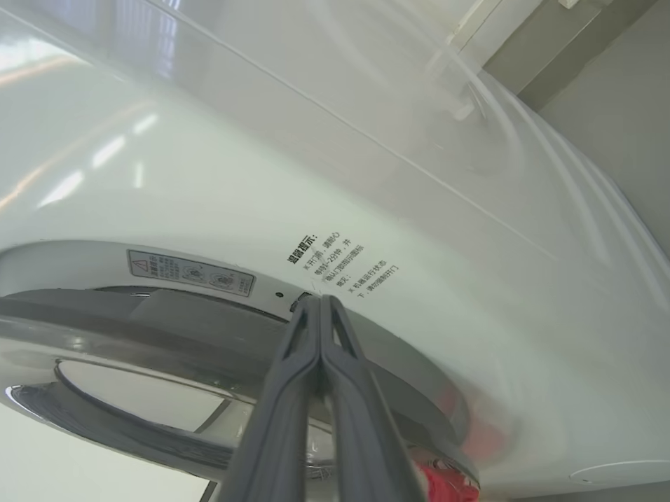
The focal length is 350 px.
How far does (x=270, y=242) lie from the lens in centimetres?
14.4

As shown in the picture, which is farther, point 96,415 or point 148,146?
point 96,415

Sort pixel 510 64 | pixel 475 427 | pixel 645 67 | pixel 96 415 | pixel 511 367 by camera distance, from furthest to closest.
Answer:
1. pixel 510 64
2. pixel 645 67
3. pixel 96 415
4. pixel 475 427
5. pixel 511 367

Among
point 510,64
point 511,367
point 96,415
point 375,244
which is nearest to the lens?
point 375,244

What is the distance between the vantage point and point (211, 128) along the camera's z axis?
0.361ft

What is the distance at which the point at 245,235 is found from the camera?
0.142m

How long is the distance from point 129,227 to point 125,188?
21mm

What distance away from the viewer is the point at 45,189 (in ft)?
0.435

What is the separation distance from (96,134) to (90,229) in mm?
53

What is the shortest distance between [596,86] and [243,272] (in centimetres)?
83.3

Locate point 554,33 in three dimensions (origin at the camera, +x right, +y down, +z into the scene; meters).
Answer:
(0.461, -0.460, 0.739)

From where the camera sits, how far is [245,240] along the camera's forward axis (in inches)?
5.70

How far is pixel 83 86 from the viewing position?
0.334 feet

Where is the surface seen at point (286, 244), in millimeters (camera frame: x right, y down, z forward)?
(-21, -3, 144)

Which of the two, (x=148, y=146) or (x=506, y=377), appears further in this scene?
(x=506, y=377)

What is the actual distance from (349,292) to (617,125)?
70.7 centimetres

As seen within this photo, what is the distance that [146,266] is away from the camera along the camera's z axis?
0.489ft

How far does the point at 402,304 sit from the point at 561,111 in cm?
76.2

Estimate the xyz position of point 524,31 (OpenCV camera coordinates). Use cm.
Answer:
(43.0, -50.1, 79.6)

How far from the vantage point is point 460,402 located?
0.211 m

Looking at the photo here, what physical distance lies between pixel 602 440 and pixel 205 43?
0.350 m

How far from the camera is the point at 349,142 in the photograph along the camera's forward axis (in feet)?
0.476

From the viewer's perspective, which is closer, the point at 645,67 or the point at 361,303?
the point at 361,303
